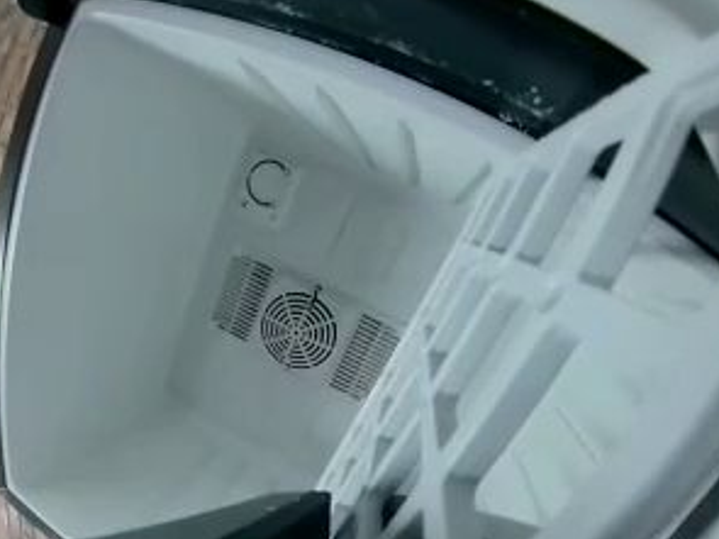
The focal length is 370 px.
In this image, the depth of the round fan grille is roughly 14.9 inches.
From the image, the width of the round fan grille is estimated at 3.1 inches.
